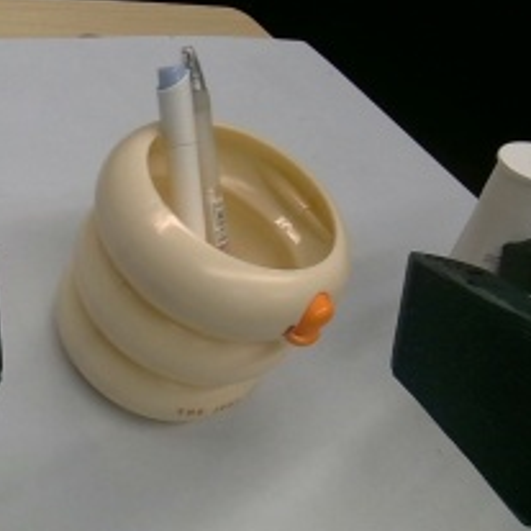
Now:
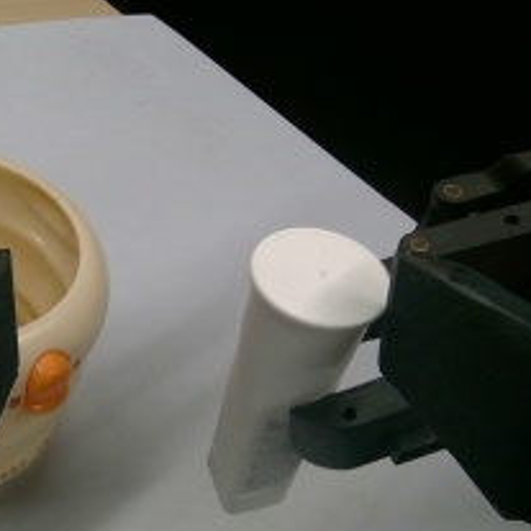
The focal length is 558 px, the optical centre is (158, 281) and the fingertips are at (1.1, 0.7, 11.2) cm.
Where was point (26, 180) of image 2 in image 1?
[281, 158]
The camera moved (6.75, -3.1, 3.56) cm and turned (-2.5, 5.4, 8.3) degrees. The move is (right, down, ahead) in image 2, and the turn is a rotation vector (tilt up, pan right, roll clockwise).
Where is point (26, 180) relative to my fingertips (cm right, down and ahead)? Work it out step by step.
In image 1: (281, 158)
Lens distortion: small
Without the rotation = (281, 158) rotated by (2.5, -5.4, -8.3) degrees = (207, 122)
Parallax in x = 207 - 26 = 181 px
Pixels from centre = 207 - 158 = 49 px
Depth = (focal length × move right - pixels from centre × move ahead) / parallax = (558 × 6.75 - 49 × 3.56) / 181 = (3766.5 - 174.44) / 181 = 3592.06 / 181 = 19.8 cm
Right of the camera = (x - centre x) × depth / focal length = (26 - 158) × 19.8 / 558 = -4.7 cm
Down from the camera = (y - centre y) × depth / focal length = (180 - 281) × 19.8 / 558 = -3.6 cm
From the fingertips = (right, down, depth) - fingertips = (-4.7, -3.6, 19.8) - (1.1, 0.7, 11.2) = (-5.8, -4.3, 8.6) cm
Is that point where the fingertips would close? no
